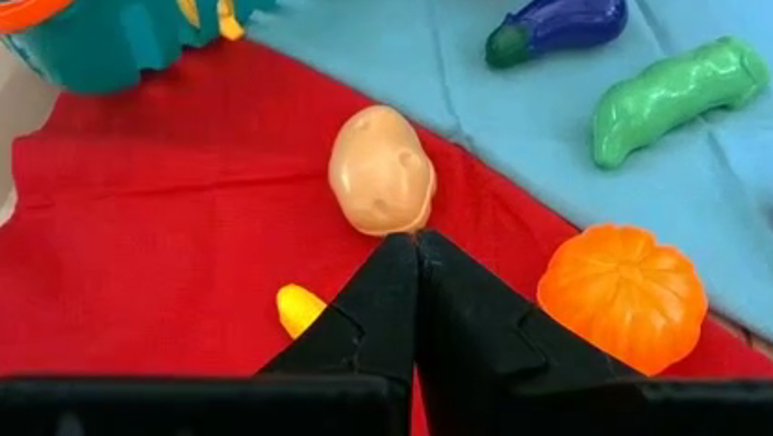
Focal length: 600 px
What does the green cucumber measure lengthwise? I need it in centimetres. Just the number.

8

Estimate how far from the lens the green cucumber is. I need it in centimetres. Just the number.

25

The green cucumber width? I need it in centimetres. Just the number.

3

